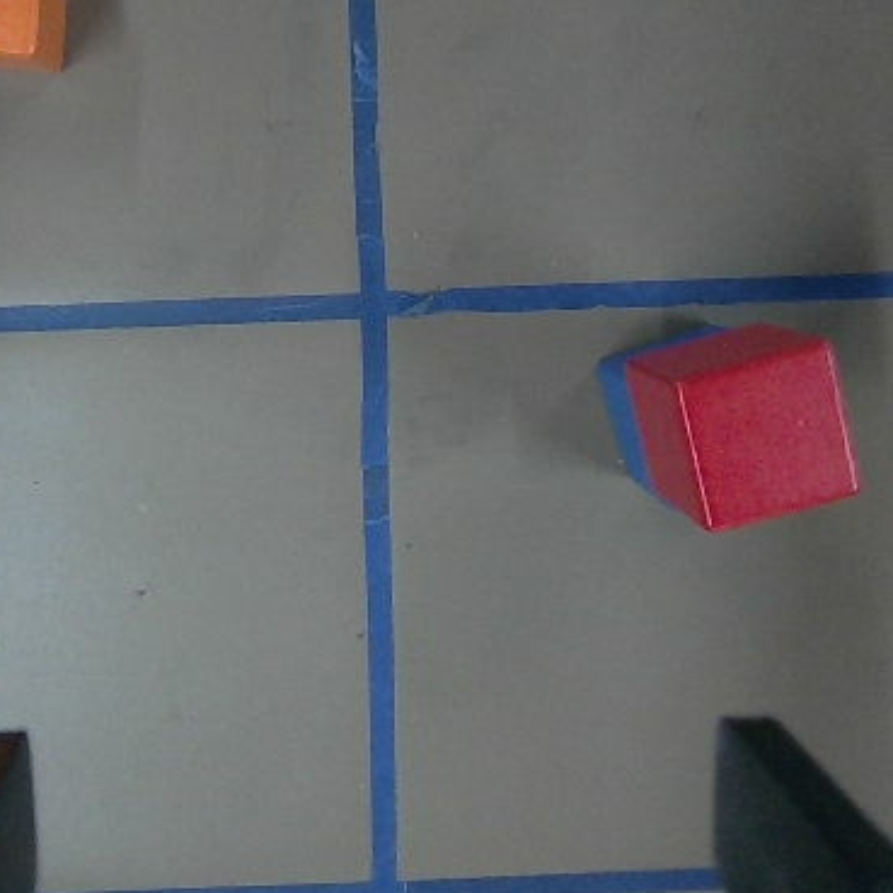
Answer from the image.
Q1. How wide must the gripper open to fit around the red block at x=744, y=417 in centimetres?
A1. 6.6 cm.

